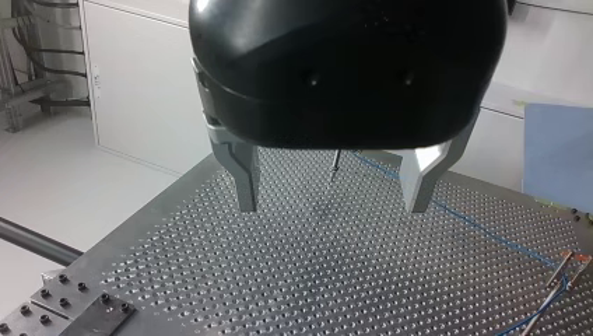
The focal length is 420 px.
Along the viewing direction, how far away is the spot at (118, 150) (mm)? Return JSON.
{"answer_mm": 2020}
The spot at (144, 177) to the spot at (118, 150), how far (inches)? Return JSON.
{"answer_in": 8.4}
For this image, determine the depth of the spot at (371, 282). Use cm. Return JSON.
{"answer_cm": 66.8}
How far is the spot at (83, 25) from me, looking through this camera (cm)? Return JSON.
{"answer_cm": 173.3}
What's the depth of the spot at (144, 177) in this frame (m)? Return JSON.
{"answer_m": 1.943}
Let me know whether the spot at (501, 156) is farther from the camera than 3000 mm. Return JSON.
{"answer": false}
